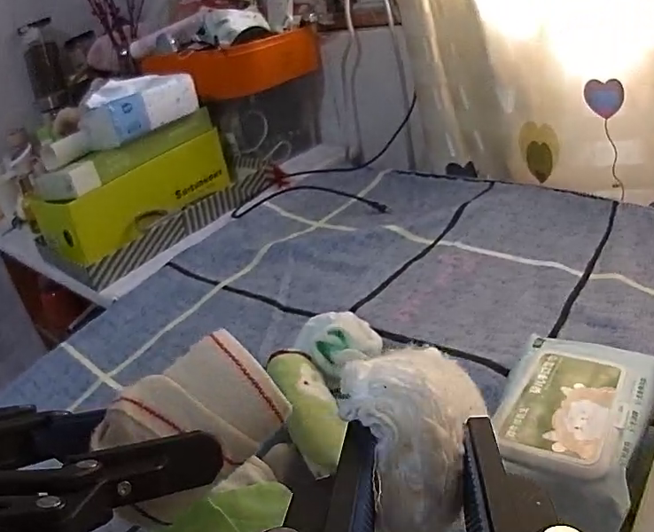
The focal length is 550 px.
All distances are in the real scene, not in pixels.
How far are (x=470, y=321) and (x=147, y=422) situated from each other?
12.21 inches

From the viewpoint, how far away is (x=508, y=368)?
0.37 m

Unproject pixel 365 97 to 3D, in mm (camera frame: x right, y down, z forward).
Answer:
(58, -277, 869)

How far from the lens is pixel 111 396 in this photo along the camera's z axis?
44.7 centimetres

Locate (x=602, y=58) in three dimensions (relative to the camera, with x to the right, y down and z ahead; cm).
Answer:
(30.2, -24.1, 53.0)

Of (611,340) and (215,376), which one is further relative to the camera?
(611,340)

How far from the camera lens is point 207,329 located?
19.82 inches

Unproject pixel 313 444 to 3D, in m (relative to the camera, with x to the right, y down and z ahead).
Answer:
(-0.009, 0.099, 0.295)

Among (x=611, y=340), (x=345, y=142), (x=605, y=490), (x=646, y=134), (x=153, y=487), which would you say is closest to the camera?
(x=153, y=487)

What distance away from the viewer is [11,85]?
1.04m

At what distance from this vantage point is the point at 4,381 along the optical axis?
1163 millimetres

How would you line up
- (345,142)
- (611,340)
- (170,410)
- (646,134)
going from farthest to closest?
1. (345,142)
2. (646,134)
3. (611,340)
4. (170,410)

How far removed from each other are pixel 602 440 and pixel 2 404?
51.8cm

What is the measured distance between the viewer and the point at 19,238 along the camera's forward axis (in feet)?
2.95

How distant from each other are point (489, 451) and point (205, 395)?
11.4 cm

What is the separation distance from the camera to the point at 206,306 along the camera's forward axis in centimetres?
53.7

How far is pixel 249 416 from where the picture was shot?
18.6 centimetres

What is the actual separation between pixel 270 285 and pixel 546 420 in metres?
0.35

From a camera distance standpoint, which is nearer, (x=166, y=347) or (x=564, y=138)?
(x=166, y=347)

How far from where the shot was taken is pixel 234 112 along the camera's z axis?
823 millimetres

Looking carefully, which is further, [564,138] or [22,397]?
[564,138]

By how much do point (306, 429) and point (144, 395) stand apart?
138mm

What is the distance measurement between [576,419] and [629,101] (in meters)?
0.44
